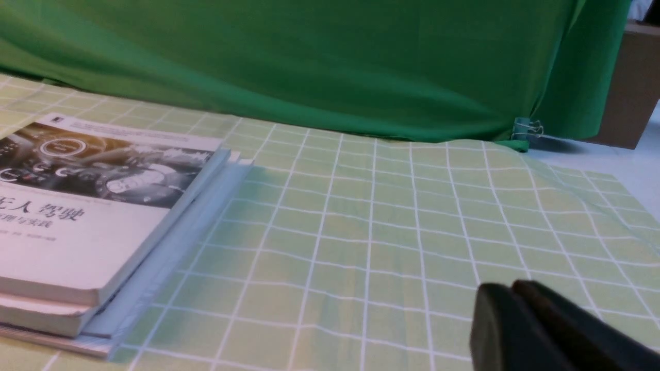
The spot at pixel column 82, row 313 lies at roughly 26.6cm from the camera.
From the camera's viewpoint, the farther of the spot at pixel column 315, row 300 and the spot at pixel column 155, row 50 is the spot at pixel column 155, row 50.
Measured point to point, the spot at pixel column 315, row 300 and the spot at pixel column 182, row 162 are 17.9cm apart.
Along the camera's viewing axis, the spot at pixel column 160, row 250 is 33.9cm out.
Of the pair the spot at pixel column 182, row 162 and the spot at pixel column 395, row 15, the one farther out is the spot at pixel column 395, row 15.
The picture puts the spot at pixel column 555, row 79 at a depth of 60.1cm.
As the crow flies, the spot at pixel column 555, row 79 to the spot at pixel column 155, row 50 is 52.6cm.
